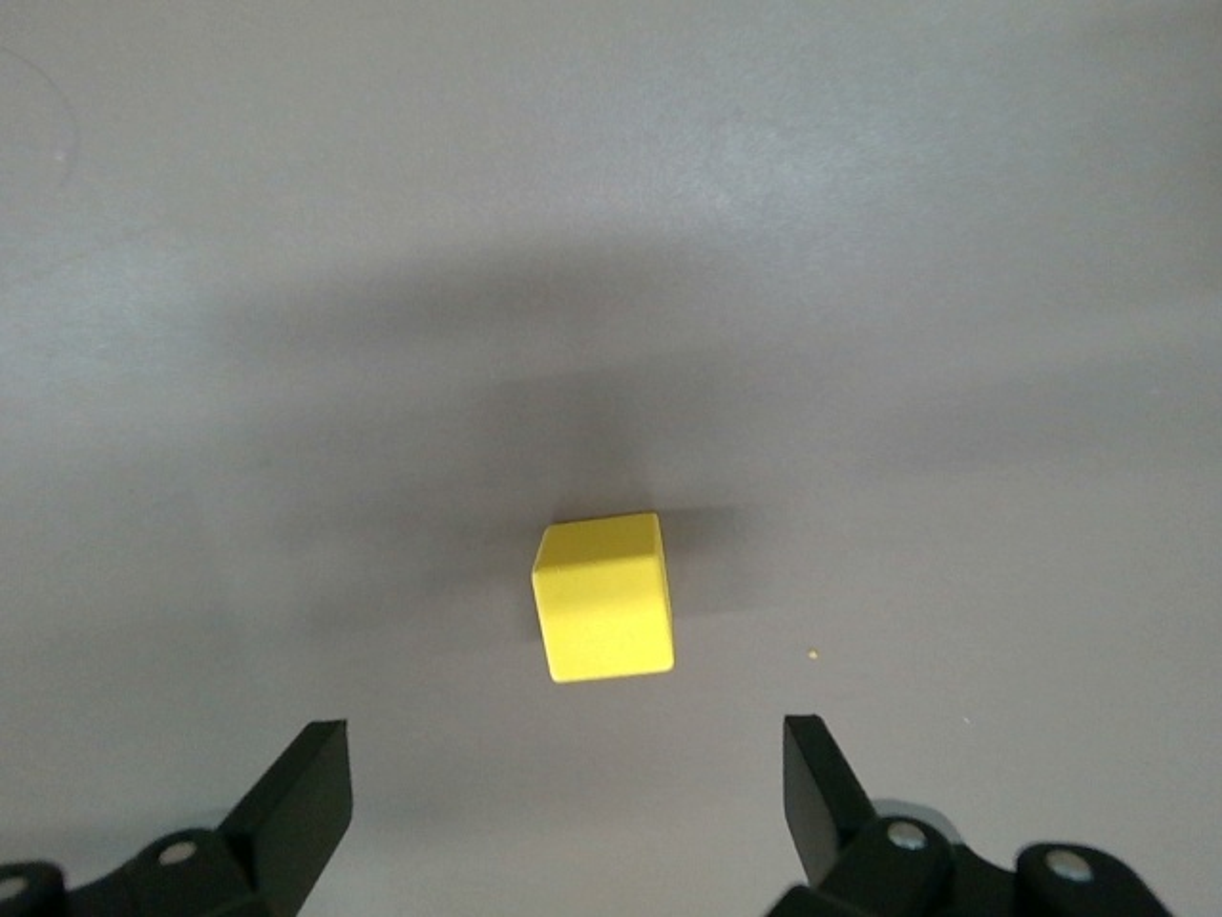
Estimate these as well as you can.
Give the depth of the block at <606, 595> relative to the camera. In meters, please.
Somewhere near 0.282 meters.

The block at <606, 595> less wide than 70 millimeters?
Yes.

